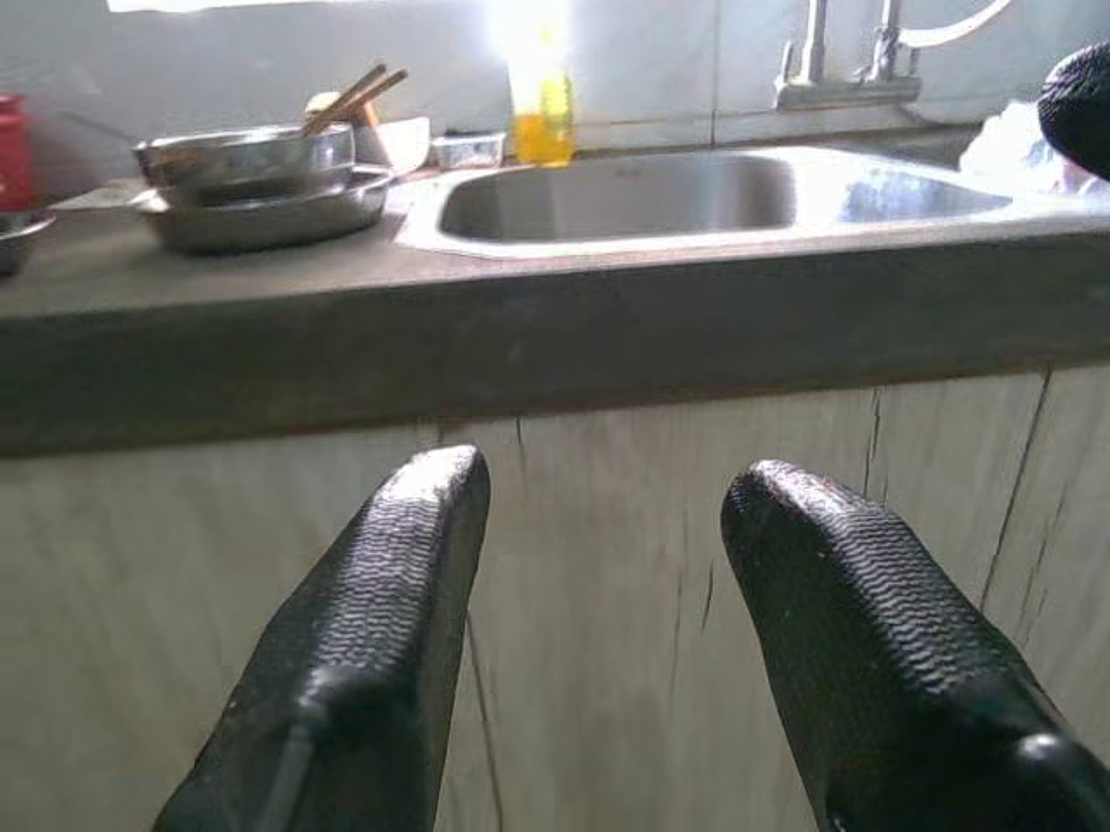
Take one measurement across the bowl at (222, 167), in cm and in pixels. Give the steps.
Physical span ≈ 13.7 cm
Opposite edges: (145, 176), (352, 153)
Apparent span = √((352 − 145)² + (176 − 153)²) = 208 px
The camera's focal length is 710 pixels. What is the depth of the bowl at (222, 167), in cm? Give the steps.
Distance from the camera = focal length × physical span / apparent span = 710 × 13.7 / 208 = 46.8 cm
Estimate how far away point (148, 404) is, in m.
0.38
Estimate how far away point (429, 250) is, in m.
0.44
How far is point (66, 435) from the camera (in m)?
0.39
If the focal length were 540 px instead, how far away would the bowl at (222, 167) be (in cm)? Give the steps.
Distance from the camera = focal length × physical span / apparent span = 540 × 13.7 / 208 = 35.6 cm
